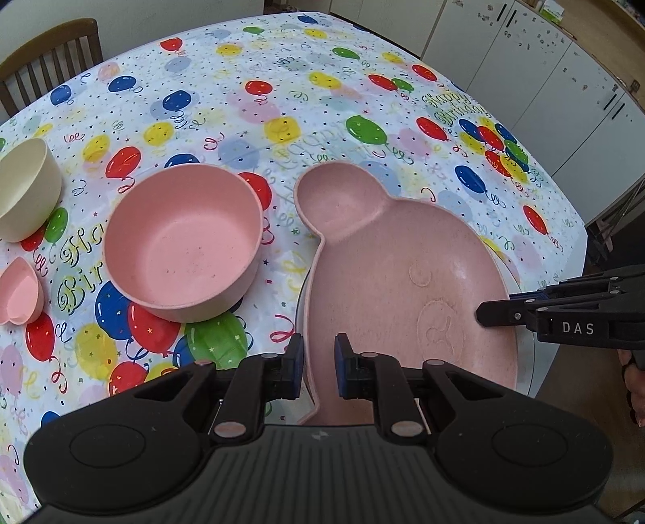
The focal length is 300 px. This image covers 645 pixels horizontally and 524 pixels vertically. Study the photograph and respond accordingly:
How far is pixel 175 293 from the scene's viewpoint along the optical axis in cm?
21.4

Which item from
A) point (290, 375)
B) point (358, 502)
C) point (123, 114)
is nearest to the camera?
point (358, 502)

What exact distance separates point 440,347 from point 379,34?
2.551 m

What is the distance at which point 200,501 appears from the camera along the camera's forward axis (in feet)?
0.123

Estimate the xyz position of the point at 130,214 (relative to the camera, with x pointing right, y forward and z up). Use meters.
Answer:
(-0.141, 0.192, 0.041)

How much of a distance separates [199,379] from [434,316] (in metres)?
0.175

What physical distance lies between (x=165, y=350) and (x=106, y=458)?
17.3cm

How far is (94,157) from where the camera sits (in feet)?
0.844

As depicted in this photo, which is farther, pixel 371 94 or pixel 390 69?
pixel 390 69

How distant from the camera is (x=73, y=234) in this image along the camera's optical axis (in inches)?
8.54

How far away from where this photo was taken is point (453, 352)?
0.199 m

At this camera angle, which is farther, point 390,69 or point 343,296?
point 390,69

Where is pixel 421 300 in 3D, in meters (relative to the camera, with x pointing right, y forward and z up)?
(0.075, 0.210, -0.023)

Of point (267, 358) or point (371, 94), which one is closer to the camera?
point (267, 358)

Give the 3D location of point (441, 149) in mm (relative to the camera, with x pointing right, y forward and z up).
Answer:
(158, 346, 153)

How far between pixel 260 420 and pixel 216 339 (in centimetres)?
15.5

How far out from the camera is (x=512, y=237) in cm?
30.4

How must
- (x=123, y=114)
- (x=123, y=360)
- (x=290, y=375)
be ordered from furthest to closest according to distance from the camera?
(x=123, y=114)
(x=123, y=360)
(x=290, y=375)

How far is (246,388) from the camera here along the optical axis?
7.8 cm

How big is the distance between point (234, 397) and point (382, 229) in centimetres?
17.1

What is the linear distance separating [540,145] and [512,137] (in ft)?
5.260

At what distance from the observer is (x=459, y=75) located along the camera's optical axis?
1594 millimetres

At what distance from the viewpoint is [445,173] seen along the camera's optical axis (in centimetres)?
32.7
